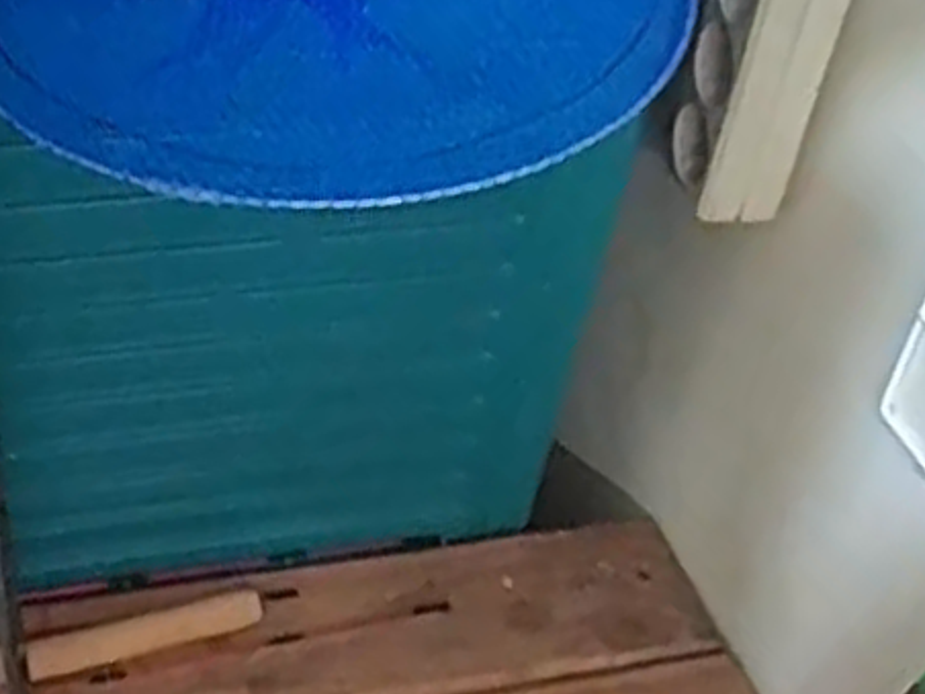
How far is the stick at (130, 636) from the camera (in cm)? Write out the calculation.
Opposite edges: (27, 664), (262, 606)
Physical span ≈ 12.6 cm
Apparent span = √((262 − 27)² + (664 − 606)²) = 242 px
Focal length ≈ 1340 px
Depth = focal length × physical span ÷ apparent span = 1340 × 12.6 ÷ 242 = 69.8 cm
